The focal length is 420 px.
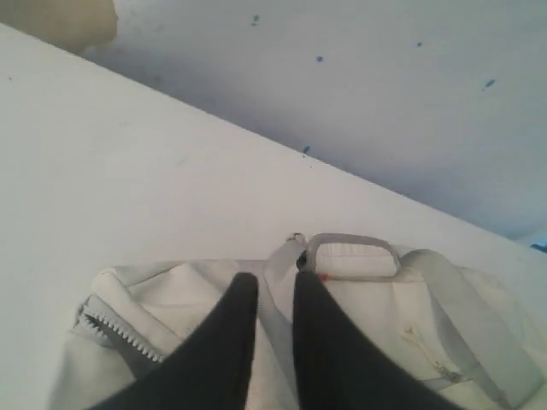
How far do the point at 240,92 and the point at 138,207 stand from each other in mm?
164

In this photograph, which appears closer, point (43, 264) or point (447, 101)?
point (43, 264)

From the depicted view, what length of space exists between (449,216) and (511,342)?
0.201 metres

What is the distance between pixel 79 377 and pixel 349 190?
34.2 cm

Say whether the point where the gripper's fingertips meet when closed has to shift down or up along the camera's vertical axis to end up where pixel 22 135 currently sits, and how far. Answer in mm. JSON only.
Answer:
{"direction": "up", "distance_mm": 71}

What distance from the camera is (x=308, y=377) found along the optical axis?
91mm

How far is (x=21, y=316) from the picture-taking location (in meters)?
0.274

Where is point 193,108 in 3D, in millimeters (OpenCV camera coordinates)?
(-84, -83, 448)

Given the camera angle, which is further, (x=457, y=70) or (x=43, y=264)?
(x=457, y=70)

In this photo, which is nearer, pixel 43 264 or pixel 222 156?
pixel 43 264

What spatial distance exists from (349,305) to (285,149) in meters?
0.193

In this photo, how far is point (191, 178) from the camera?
403 mm

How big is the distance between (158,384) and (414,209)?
1.671 feet

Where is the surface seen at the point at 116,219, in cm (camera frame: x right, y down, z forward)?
(-12.6, 2.7, 34.1)

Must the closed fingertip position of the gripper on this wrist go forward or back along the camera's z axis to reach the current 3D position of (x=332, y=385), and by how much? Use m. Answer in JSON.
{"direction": "back", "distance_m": 0.052}

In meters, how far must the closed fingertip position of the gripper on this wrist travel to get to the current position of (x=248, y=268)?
0.235

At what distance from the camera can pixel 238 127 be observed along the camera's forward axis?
0.472 meters

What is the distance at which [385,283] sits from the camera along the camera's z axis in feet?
1.404

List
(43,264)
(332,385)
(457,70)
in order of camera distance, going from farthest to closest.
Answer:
1. (457,70)
2. (43,264)
3. (332,385)

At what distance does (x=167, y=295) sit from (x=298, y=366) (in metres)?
0.203

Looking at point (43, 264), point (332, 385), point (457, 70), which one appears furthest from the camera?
point (457, 70)

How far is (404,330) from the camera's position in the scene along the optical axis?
0.414 metres

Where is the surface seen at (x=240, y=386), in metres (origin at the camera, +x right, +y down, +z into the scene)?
(-0.005, 0.033, 0.070)

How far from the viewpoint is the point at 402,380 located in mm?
70

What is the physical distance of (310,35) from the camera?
1.223 feet

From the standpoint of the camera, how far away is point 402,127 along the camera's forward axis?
1.597 ft

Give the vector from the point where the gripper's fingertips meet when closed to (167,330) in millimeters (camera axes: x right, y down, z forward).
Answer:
(-70, 61, 153)
